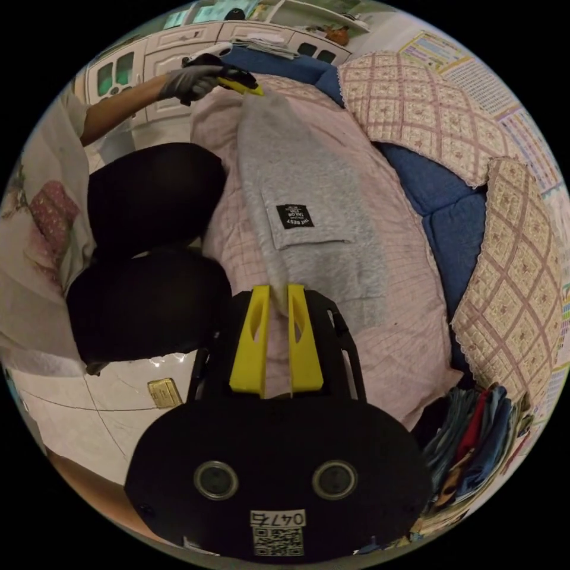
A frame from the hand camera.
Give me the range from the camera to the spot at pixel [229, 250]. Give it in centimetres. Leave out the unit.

30

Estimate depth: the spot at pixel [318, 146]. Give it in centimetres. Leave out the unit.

38

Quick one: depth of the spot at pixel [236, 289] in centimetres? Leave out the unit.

29

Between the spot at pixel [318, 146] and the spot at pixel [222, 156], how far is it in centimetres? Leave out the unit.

27

